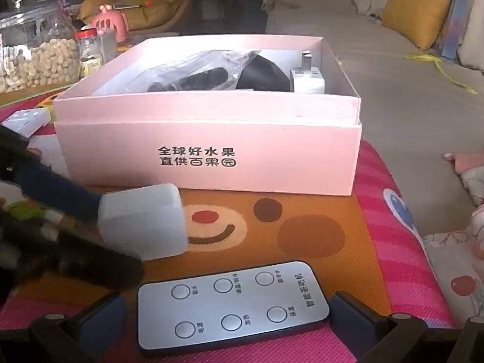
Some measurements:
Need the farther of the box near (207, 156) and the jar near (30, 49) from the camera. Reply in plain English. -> Of the box near (207, 156) and the jar near (30, 49), the more remote from the camera is the jar.
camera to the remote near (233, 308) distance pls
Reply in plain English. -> The remote near (233, 308) sits 0.155 meters from the camera.
